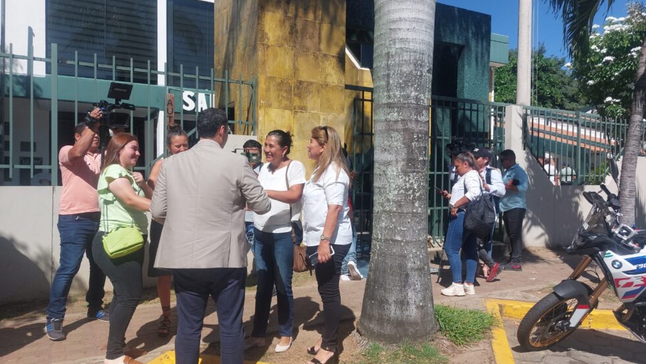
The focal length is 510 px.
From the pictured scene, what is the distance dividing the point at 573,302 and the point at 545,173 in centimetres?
535

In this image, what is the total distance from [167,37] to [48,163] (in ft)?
29.0

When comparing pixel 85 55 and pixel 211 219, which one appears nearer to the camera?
pixel 211 219

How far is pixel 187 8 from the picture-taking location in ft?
46.2

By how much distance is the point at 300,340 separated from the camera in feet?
14.2

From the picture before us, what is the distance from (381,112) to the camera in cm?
400

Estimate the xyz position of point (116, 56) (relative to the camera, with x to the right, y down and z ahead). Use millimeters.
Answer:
(-5358, -3263, 13122)

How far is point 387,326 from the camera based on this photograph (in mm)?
3988

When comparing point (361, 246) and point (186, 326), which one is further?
point (361, 246)

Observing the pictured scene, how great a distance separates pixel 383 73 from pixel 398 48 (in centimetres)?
22

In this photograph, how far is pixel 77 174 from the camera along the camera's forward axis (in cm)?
462

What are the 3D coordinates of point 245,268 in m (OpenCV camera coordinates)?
(-0.49, 0.55, 3.20)

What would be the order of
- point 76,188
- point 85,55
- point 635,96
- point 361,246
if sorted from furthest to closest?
point 85,55
point 361,246
point 635,96
point 76,188

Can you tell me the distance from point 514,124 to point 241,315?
23.4 ft

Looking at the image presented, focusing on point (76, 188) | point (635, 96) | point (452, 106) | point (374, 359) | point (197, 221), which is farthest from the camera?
point (452, 106)

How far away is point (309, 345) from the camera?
4220mm

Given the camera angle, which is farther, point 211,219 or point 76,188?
point 76,188

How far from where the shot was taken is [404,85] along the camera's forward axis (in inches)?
154

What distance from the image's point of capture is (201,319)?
3.17 metres

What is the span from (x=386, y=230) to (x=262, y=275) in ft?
3.53

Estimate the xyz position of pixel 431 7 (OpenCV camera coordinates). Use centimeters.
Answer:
(86, -138, 401)

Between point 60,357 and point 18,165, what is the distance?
2.37m

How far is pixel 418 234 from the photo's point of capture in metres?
3.98
